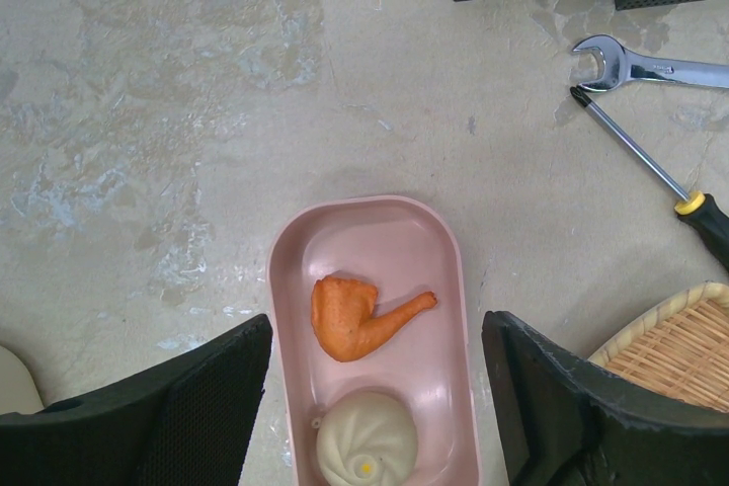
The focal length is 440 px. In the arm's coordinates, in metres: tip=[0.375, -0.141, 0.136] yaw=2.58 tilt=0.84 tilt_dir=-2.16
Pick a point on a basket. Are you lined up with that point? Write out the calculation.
Basket: pixel (697, 351)
Where the gripper would land if it went straight down: (386, 286)
Gap right in the picture ≈ 0.187 m
Gap up in the picture ≈ -0.038 m
Picture right, in the arm's axes = (cos(yaw), sin(yaw)) = (cos(2.58), sin(2.58)) = (-0.846, 0.533)
Picture up, in the arm's axes = (-sin(yaw), cos(yaw)) = (-0.533, -0.846)
Move = gap right · picture right + gap up · picture up = 0.187 · (-0.846, 0.533) + (-0.038) · (-0.533, -0.846) = (-0.138, 0.132) m
Target = tip + move = (0.375, -0.141) + (-0.138, 0.132) = (0.237, -0.009) m
Distance to move = √((-0.138)² + 0.132²) = 0.191 m
Lined up (within 0.02 m)? 0.191 ≥ 0.02, so no
